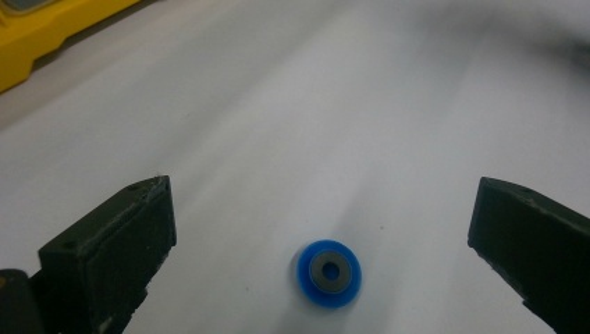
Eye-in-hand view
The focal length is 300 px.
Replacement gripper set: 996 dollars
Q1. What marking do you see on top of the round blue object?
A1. It has a grey ring around its centre.

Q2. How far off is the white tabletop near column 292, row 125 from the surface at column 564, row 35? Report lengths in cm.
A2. 29.7 cm.

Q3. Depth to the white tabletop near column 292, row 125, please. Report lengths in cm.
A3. 18.7 cm.

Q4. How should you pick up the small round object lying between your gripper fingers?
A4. Grip it gently by its outer rim.

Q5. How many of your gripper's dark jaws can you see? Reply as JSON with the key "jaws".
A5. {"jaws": 2}

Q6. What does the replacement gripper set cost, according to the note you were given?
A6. The replacement gripper set costs 996 dollars.

